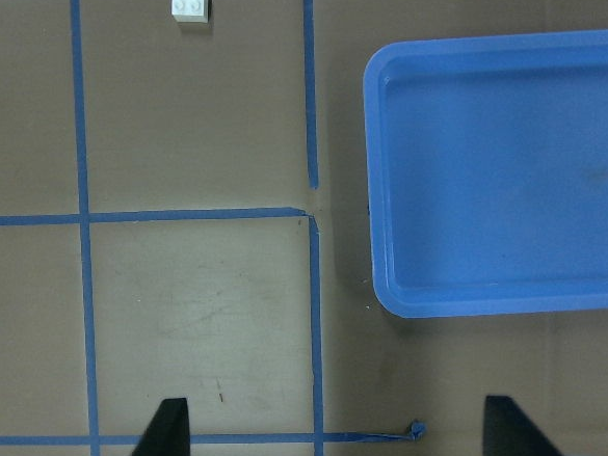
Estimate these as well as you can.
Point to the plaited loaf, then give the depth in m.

I can't spot any plaited loaf.

Work out how far the tray at pixel (506,186) is from the camera's viewpoint. Round it.

about 0.49 metres

